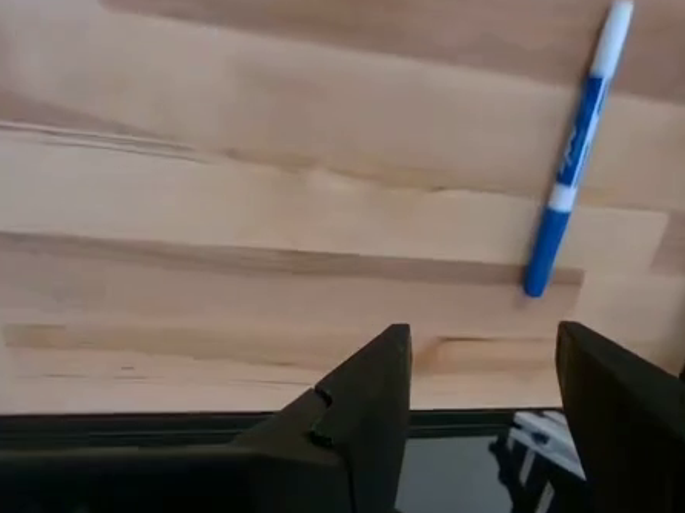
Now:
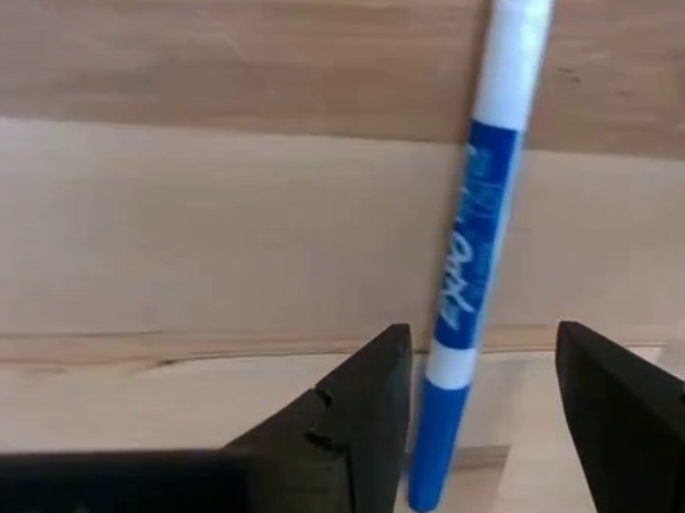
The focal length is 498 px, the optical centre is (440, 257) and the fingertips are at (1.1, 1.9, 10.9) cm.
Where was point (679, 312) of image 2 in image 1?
[678, 193]
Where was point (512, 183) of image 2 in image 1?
[599, 104]
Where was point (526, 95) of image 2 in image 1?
[613, 61]
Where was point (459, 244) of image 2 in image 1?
[578, 131]
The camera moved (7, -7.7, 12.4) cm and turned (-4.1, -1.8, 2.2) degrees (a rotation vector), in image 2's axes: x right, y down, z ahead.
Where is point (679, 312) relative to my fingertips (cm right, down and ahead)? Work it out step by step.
Same point in image 1: (678, 193)
Lens distortion: small
With the camera's turn undone = (678, 193) rotated by (4.1, 1.8, -2.2) degrees = (697, 145)
Parallax in y = 145 - 312 = -167 px
Pixels from centre = 145 - 257 = -112 px
Depth = (focal length * move down - pixels from centre * move ahead) / parallax = (498 * (-7.7) - (-112) * 12.4) / (-167) = (-3834.6 - (-1388.8)) / (-167) = -2445.8 / (-167) = 14.6 cm
Right of the camera = (x - centre x) * depth / focal length = (679 - 440) * 14.6 / 498 = 7.0 cm
Down from the camera = (y - centre y) * depth / focal length = (312 - 257) * 14.6 / 498 = 1.6 cm
Offset = (right, down, depth) - fingertips = (7.0, 1.6, 14.6) - (1.1, 1.9, 10.9) = (5.9, -0.3, 3.7) cm
Between the fingers? no
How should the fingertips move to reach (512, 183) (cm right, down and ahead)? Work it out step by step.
Same point in image 1: (599, 104)
Lens distortion: small
With the camera's turn undone = (599, 104) rotated by (4.1, 1.8, -2.2) degrees = (614, 56)
Parallax in y = 56 - 183 = -127 px
Pixels from centre = 56 - 257 = -201 px
Depth = (focal length * move down - pixels from centre * move ahead) / parallax = (498 * (-7.7) - (-201) * 12.4) / (-127) = (-3834.6 - (-2492.4)) / (-127) = -1342.2 / (-127) = 10.6 cm
Right of the camera = (x - centre x) * depth / focal length = (512 - 440) * 10.6 / 498 = 1.5 cm
Down from the camera = (y - centre y) * depth / focal length = (183 - 257) * 10.6 / 498 = -1.6 cm
Offset = (right, down, depth) - fingertips = (1.5, -1.6, 10.6) - (1.1, 1.9, 10.9) = (0.4, -3.5, -0.3) cm
Between the fingers? no
